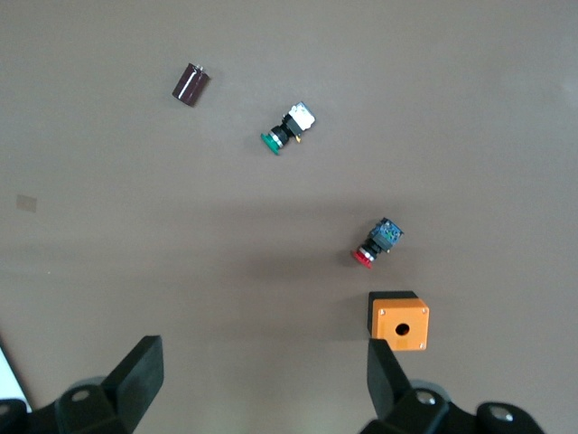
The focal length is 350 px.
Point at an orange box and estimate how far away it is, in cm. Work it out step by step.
Position in the image: (398, 316)
Endpoints: (398, 292), (398, 350)
Apparent span = 350 - 292 = 58 px
True span: about 8.9 cm
Distance from the camera = focal length * true span / apparent span = 350 * 8.9 / 58 = 53.7 cm
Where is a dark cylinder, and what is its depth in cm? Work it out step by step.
Position in the image: (193, 80)
Endpoints: (181, 101), (202, 67)
Apparent span = sqrt((202 - 181)^2 + (101 - 67)^2) = 40 px
True span: about 5.5 cm
Distance from the camera = focal length * true span / apparent span = 350 * 5.5 / 40 = 48.1 cm
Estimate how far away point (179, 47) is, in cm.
49.8
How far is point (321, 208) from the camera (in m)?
0.551
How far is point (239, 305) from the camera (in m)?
0.584
